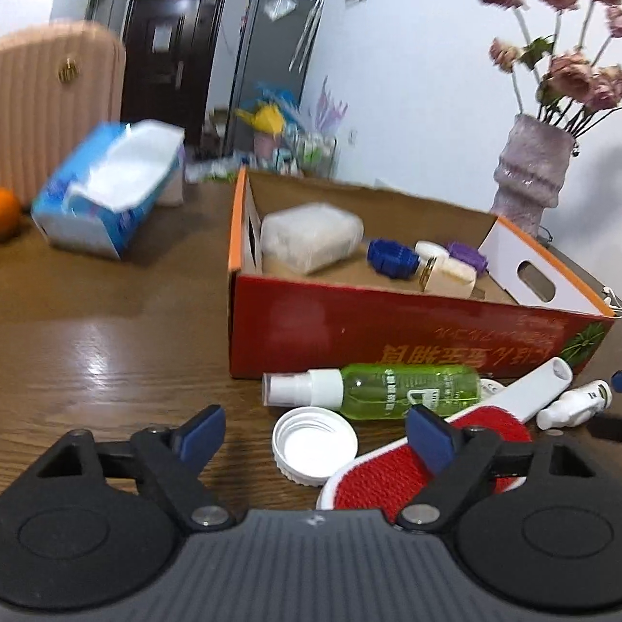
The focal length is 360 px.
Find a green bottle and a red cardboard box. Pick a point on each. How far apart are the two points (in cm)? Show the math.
Green bottle: at (365, 390), depth ≈ 18.3 cm
Red cardboard box: at (529, 312), depth ≈ 21.3 cm
Gap in the image plane ≈ 12.5 cm
Depth gap = 21.3 − 18.3 = 3.0 cm
Total distance = √(gap in the image plane² + depth gap²) = √(12.5² + 3.0²) = 12.9 cm
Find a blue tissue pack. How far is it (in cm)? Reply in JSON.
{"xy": [73, 223], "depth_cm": 25.2}
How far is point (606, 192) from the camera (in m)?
0.54
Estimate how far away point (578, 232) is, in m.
0.63
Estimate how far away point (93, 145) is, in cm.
27.7
